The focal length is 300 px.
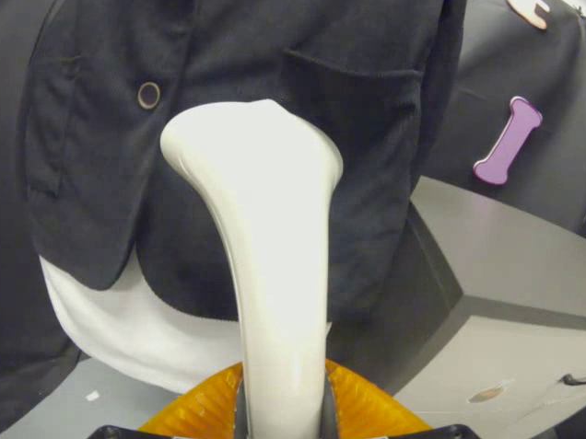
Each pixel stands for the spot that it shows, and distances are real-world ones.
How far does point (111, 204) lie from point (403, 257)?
23.7cm

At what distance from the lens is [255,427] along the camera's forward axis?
8.6 cm

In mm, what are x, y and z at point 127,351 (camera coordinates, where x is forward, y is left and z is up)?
(280, 199, -175)

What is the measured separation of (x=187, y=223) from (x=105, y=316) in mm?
183

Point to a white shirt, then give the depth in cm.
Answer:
(124, 328), 26.7 cm

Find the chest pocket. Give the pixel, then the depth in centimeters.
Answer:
(349, 93), 17.6 centimeters

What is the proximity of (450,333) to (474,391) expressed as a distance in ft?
0.396

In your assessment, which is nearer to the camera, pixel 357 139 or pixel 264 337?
pixel 264 337

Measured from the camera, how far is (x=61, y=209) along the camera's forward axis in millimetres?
214

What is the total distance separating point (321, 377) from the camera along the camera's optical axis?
0.104 metres

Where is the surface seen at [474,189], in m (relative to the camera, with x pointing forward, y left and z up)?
(0.720, -0.507, 0.110)

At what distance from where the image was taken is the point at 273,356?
105mm

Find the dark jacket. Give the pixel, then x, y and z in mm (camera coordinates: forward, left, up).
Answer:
(281, 28), at (160, 7, 149)

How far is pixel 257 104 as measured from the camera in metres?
0.171

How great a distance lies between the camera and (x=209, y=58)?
16.7cm

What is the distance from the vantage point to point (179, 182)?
0.198 metres

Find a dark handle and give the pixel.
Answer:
[582, 377]

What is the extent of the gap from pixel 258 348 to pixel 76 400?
1.320 m

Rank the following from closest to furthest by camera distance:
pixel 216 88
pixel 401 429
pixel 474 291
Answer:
1. pixel 401 429
2. pixel 474 291
3. pixel 216 88

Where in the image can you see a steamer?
(283,266)

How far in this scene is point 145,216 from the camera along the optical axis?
0.212 m

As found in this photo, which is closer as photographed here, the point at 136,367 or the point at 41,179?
the point at 41,179

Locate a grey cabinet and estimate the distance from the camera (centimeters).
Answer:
(520, 278), 16.1 centimeters
